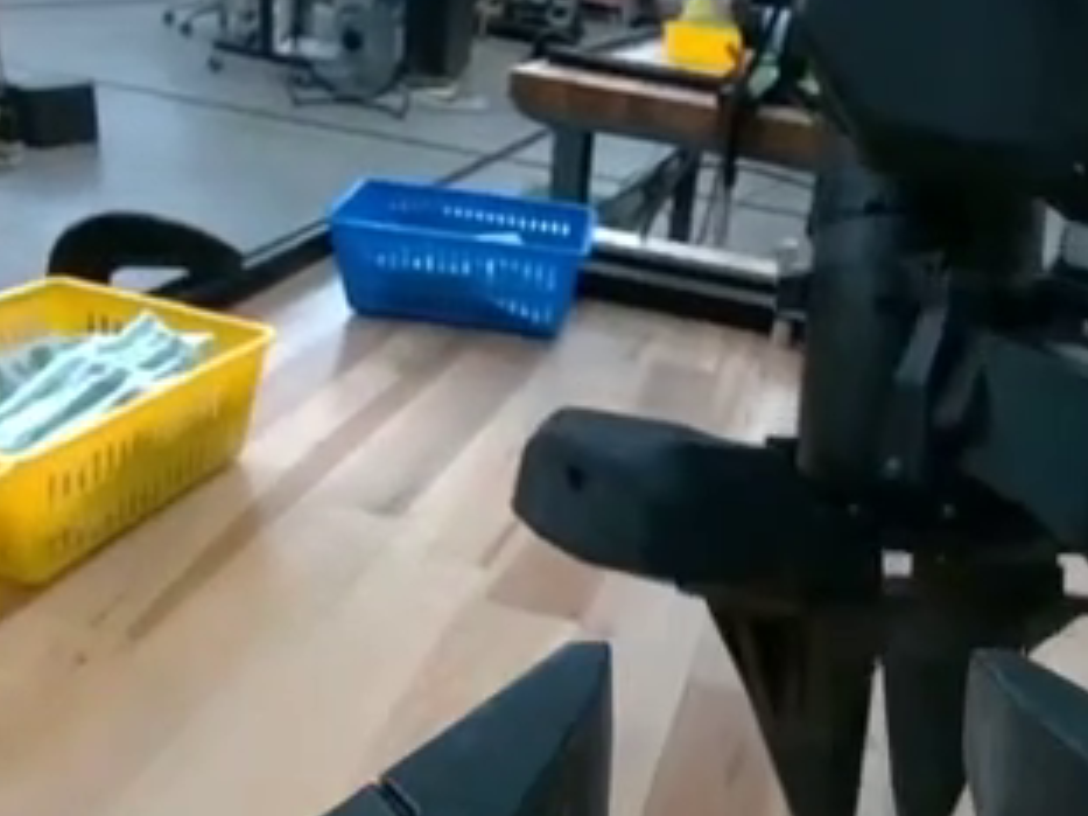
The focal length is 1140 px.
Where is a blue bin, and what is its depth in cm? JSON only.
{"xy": [460, 260], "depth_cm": 66.3}
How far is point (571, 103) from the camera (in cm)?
171.7
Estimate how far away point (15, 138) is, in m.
3.929
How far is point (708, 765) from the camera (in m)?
0.365
